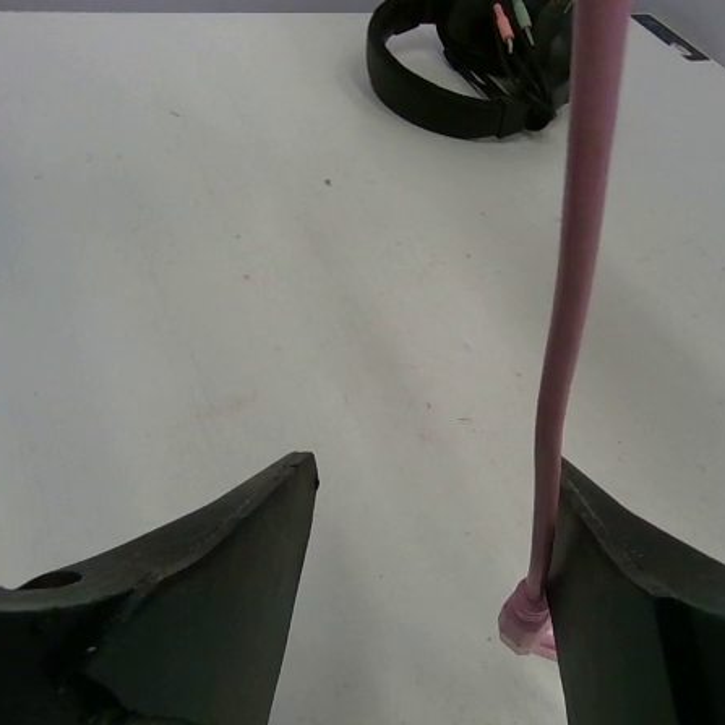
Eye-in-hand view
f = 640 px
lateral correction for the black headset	Right
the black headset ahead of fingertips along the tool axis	418 millimeters
